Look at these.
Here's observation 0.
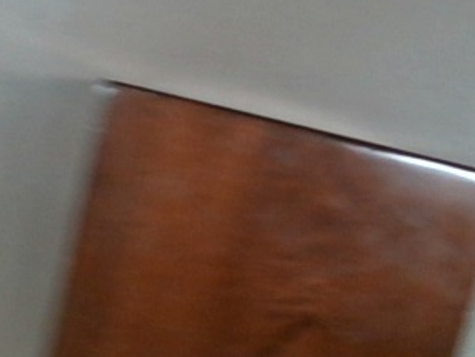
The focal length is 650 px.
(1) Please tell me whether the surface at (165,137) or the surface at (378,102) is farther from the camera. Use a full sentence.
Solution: Of the surface at (165,137) and the surface at (378,102), the one with the larger depth is the surface at (378,102).
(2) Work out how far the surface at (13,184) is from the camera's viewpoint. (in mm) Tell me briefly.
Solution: The camera depth at the surface at (13,184) is 598 millimeters.
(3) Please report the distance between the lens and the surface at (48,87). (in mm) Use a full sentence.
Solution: The estimated depth of the surface at (48,87) from the camera is 590 millimeters.
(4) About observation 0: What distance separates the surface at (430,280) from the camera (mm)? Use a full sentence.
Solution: The surface at (430,280) lies at roughly 415 millimeters from the camera.
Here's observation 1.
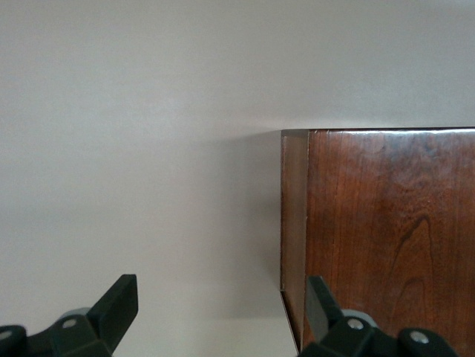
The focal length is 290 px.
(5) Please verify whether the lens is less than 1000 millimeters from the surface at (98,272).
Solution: yes
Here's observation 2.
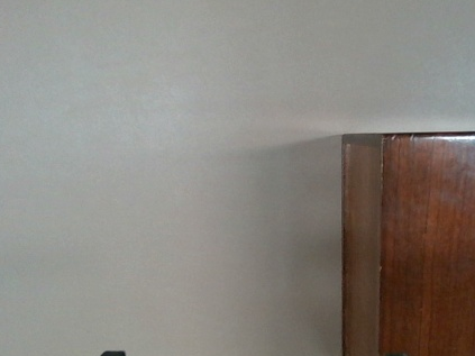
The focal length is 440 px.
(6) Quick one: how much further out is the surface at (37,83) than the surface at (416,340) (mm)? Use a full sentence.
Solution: How much farther the surface at (37,83) is than the surface at (416,340) from the camera: 227 millimeters.
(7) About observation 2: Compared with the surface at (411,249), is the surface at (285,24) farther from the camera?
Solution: yes
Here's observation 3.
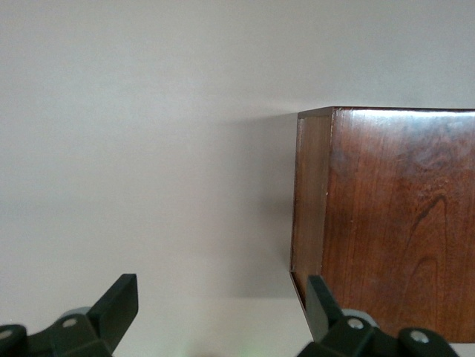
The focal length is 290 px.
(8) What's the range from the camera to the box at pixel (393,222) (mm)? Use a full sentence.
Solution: The camera is separated from the box at pixel (393,222) by 396 millimeters.
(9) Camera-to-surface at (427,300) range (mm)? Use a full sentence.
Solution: The range from the camera to the surface at (427,300) is 420 millimeters.
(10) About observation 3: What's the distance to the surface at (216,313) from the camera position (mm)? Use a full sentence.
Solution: In camera coordinates, the surface at (216,313) has a depth of 656 millimeters.
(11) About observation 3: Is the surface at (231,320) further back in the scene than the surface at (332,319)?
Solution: yes
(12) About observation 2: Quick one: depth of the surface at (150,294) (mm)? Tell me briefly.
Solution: The depth of the surface at (150,294) is 601 millimeters.
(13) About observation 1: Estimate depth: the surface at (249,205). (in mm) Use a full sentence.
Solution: In camera coordinates, the surface at (249,205) has a depth of 592 millimeters.
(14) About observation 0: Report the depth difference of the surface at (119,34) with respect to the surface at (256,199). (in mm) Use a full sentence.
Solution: The depth of the surface at (119,34) exceeds that of the surface at (256,199) by 188 millimeters.
